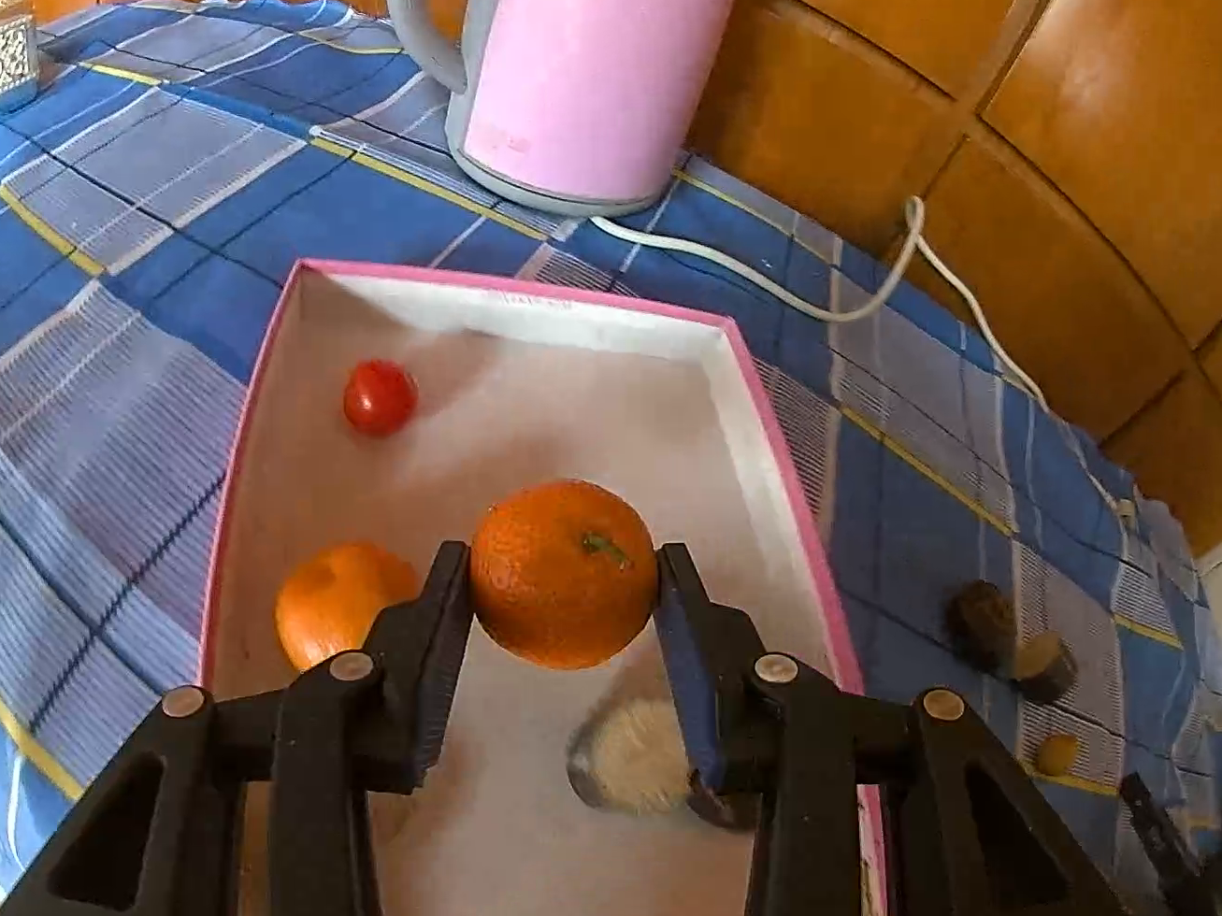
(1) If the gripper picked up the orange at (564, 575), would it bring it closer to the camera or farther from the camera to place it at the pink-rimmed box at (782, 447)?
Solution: Farther.
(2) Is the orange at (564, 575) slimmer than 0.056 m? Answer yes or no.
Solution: Yes.
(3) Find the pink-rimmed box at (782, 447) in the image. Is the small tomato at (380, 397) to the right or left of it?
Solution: Left.
